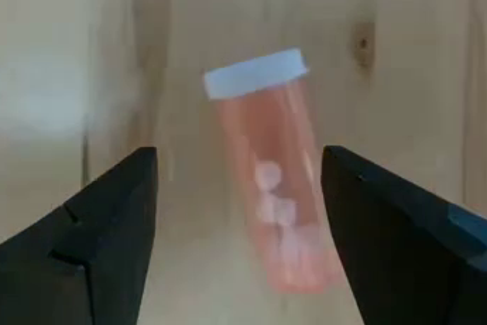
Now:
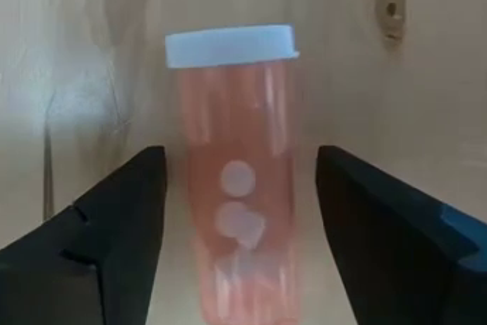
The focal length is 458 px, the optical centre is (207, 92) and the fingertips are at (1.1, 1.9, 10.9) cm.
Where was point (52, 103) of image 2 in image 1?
[90, 118]
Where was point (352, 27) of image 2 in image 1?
[333, 55]
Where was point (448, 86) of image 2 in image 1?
[408, 104]
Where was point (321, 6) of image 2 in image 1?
[309, 38]
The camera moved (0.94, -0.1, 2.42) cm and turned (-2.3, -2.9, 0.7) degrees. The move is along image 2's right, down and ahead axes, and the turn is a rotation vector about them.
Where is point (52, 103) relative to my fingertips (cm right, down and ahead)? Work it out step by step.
Same point in image 1: (90, 118)
Lens distortion: small
Without the rotation = (90, 118) rotated by (2.3, 2.9, -0.7) degrees = (115, 101)
Parallax in x = 115 - 52 = 63 px
Pixels from centre = 115 - 207 = -92 px
Depth = (focal length × move right - pixels from centre × move ahead) / parallax = (458 × 0.94 - (-92) × 2.42) / 63 = (430.52 - (-222.64)) / 63 = 653.16 / 63 = 10.4 cm
Right of the camera = (x - centre x) × depth / focal length = (52 - 207) × 10.4 / 458 = -3.5 cm
Down from the camera = (y - centre y) × depth / focal length = (103 - 92) × 10.4 / 458 = 0.2 cm
Offset = (right, down, depth) - fingertips = (-3.5, 0.2, 10.4) - (1.1, 1.9, 10.9) = (-4.6, -1.7, -0.5) cm
Would closing now pinch that exact spot? maybe
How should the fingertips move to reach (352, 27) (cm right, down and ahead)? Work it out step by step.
Same point in image 1: (333, 55)
Lens distortion: small
Without the rotation = (333, 55) rotated by (2.3, 2.9, -0.7) degrees = (358, 34)
Parallax in y = 34 - 27 = 7 px, too small to triangulate
Depth ≈ 11.0 cm
Right of the camera = (x - centre x) × depth / focal length = (352 - 207) × 11.0 / 458 = 3.5 cm
Down from the camera = (y - centre y) × depth / focal length = (27 - 92) × 11.0 / 458 = -1.6 cm
Offset = (right, down, depth) - fingertips = (3.5, -1.6, 11.0) - (1.1, 1.9, 10.9) = (2.4, -3.5, 0.1) cm
Would closing now pinch that exact spot? no
